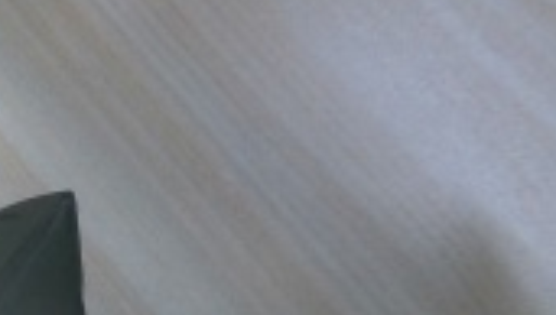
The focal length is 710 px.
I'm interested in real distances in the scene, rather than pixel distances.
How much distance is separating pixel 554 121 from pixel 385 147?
0.03 meters

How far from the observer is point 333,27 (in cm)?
14.0

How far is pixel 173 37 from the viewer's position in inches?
5.62

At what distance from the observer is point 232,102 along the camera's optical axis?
14.1cm

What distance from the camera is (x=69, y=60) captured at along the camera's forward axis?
144mm

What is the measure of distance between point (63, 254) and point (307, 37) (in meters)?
0.07

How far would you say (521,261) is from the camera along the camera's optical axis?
0.13 metres

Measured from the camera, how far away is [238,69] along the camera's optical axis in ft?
0.46

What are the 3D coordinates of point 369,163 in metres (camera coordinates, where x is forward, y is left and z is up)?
(0.138, -0.018, -0.001)

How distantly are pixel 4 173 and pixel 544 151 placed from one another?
0.351 ft

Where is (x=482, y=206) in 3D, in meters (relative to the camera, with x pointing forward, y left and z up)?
(0.136, -0.039, -0.009)

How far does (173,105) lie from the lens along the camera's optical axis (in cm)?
14.2

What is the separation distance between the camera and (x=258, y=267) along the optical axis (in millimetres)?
138

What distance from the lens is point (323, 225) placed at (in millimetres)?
138

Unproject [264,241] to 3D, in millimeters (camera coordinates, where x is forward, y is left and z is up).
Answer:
(138, 3, -17)

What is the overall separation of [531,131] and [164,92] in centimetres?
7.2

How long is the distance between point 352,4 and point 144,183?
0.178 ft

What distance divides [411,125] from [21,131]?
0.08m
